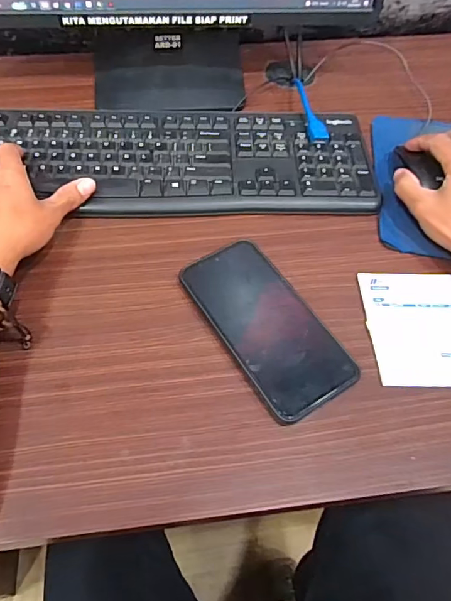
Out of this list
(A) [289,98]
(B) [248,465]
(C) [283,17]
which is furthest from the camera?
(C) [283,17]

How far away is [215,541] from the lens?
0.985 metres

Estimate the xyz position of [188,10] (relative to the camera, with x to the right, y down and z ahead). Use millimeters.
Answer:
(-44, -335, 503)

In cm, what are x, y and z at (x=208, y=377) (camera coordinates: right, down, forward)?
(-1.6, 6.1, 36.9)

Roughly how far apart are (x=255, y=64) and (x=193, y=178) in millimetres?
261

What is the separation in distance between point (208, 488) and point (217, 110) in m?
0.416

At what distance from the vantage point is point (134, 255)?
1.412 ft

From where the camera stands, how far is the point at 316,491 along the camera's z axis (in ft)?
1.082

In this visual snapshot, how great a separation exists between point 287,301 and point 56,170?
0.893 ft

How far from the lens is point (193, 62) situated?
1.932 feet

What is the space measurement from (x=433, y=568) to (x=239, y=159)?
488 millimetres

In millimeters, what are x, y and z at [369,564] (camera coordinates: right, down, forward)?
(152, 282, 516)

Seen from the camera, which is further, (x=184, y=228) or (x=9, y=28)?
(x=9, y=28)

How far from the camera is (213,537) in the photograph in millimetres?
989

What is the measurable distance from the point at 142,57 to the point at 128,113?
13.3cm

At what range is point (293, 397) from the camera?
35.6 cm

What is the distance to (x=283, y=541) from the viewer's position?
1018 mm

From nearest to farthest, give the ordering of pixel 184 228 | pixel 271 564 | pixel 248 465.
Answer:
pixel 248 465 < pixel 184 228 < pixel 271 564

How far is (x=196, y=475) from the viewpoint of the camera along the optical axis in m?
0.329

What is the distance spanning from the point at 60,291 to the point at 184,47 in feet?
1.321

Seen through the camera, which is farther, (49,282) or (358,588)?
(358,588)

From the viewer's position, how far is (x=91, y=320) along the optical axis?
0.390m
